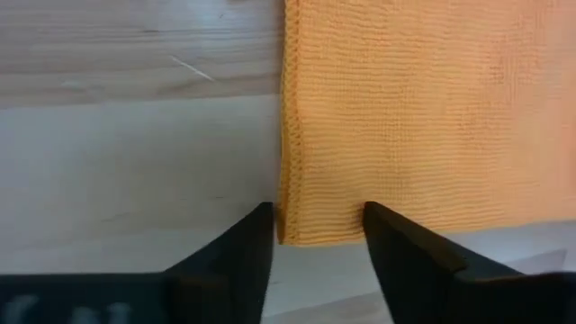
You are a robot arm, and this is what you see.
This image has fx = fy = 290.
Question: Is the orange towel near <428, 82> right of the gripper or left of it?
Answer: right

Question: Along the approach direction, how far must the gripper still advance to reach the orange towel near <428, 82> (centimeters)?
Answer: 1.6

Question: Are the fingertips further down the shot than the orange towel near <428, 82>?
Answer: yes

